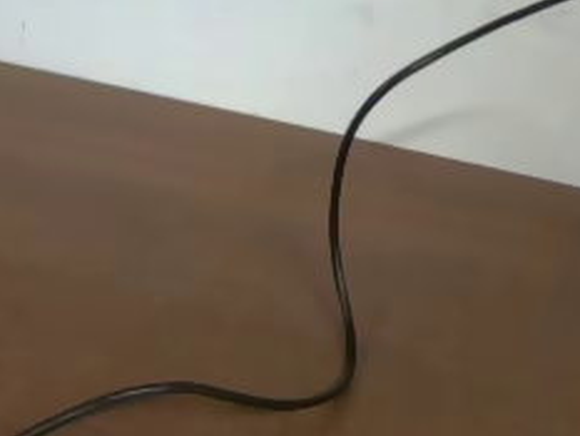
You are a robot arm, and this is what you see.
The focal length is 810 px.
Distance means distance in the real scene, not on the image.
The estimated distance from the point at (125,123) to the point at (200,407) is 12 inches.
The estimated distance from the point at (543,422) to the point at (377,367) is 3 inches.
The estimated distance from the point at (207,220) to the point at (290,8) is 8 inches.
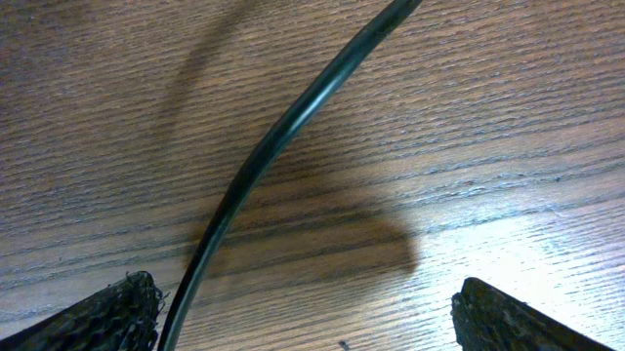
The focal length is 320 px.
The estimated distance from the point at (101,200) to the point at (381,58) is 4 inches.
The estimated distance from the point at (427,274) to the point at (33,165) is 6 inches.
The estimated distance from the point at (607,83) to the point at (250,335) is 6 inches.
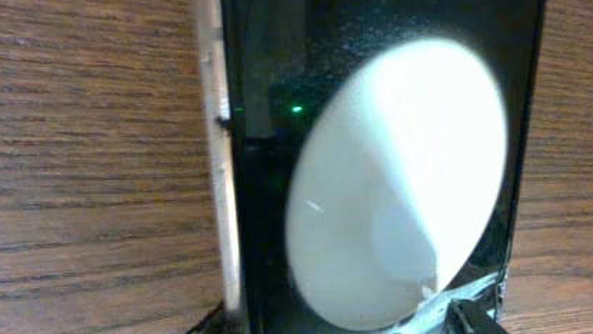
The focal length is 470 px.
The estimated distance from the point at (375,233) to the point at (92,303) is 2 inches.
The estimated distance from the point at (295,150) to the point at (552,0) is 3 inches.
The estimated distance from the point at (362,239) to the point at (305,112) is 1 inch.
